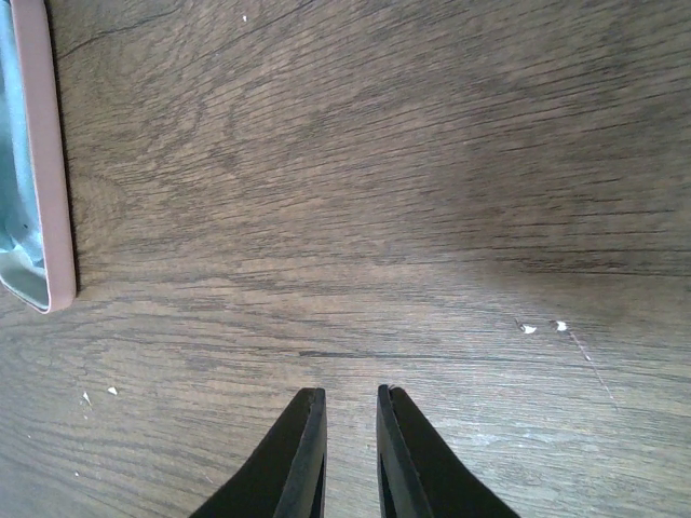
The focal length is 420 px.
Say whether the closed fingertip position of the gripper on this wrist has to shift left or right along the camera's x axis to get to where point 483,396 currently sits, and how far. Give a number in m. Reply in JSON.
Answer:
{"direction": "right", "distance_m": 0.040}

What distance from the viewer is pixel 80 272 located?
23.2cm

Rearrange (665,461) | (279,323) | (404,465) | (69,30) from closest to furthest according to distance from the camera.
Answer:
1. (404,465)
2. (665,461)
3. (279,323)
4. (69,30)

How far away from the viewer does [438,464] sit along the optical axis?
60 mm

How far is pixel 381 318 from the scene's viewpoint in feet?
0.448

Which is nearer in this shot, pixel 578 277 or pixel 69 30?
pixel 578 277

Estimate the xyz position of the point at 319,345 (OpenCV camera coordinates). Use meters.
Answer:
(-0.009, 0.032, 0.153)

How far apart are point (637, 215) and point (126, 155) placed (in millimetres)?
191

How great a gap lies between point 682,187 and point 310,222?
0.099m

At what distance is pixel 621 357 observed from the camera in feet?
0.337

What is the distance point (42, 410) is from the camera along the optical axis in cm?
31.1

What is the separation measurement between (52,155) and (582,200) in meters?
0.229

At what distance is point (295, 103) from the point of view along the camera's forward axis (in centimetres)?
13.4

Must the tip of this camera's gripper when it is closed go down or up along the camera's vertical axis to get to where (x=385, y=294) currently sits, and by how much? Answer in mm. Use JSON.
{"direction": "up", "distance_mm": 23}

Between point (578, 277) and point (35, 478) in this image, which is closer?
point (578, 277)

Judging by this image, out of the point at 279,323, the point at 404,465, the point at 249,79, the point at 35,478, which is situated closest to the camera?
the point at 404,465

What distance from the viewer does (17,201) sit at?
0.222m

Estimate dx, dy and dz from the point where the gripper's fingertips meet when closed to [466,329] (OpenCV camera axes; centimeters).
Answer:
(3.4, -1.4, 2.7)

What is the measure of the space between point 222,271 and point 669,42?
0.152m

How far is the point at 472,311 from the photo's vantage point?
120 mm

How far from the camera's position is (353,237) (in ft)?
0.442

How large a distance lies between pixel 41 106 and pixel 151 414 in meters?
0.165

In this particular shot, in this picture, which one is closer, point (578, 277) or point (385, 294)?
point (578, 277)

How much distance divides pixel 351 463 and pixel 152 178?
0.142m

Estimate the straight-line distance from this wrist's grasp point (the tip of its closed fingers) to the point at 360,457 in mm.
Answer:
73

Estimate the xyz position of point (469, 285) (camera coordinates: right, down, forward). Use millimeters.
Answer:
(35, 7, 119)

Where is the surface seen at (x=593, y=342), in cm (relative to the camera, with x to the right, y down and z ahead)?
(6.3, 2.1, 10.5)
